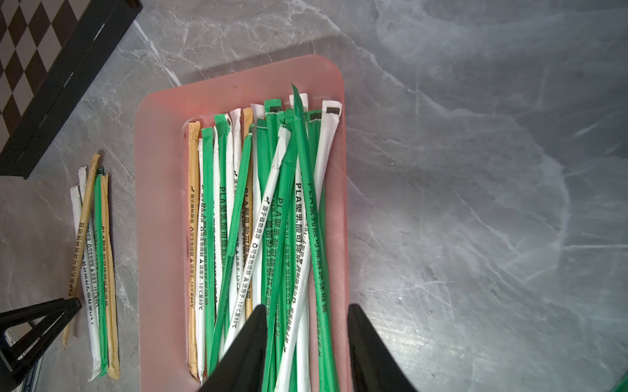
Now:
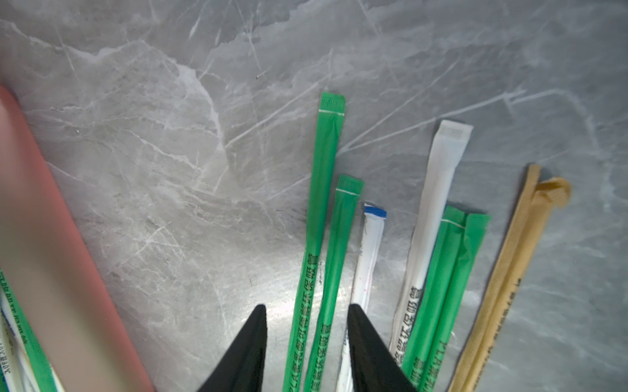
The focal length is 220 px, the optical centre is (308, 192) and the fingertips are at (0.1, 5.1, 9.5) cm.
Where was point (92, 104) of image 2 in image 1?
[421, 148]
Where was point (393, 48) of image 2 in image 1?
out of view
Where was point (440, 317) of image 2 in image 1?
out of view
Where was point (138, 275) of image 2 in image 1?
[389, 308]
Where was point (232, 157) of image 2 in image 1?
[566, 260]
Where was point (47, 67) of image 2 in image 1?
[389, 101]
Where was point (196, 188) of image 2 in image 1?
[502, 267]
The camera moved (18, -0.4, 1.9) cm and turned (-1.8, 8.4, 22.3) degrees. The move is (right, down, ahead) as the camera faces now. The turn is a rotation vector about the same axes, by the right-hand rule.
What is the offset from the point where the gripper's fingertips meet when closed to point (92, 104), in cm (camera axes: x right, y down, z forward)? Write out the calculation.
In image 1: (421, 148)
Lens distortion: small
Corrected for the turn = (421, 148) rotated by (1.8, -8.4, -22.3) degrees = (360, 112)
Shift in x = 360 - 92 = 268 px
Pixels from centre = 360 - 308 = 52 px
Depth = (focal length * move right - pixels from centre * move ahead) / shift = (220 * 18 - 52 * 1.9) / 268 = (3960 - 98.8) / 268 = 3861.2 / 268 = 14.4 cm
Right of the camera ~ -14.2 cm
Down from the camera ~ -5.4 cm
Offset = (right, down, depth) - fingertips = (-14.2, -5.4, 14.4) - (0.1, 5.1, 9.5) = (-14.3, -10.5, 4.9) cm
Is that point where the fingertips would close? no
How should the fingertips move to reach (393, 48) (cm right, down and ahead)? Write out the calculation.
In image 1: out of view, so can't triangulate
Depth ~ 11.1 cm
Right of the camera ~ 4.3 cm
Down from the camera ~ -6.8 cm
Offset = (right, down, depth) - fingertips = (4.3, -6.8, 11.1) - (0.1, 5.1, 9.5) = (4.2, -11.9, 1.6) cm
Is that point where the fingertips would close? no
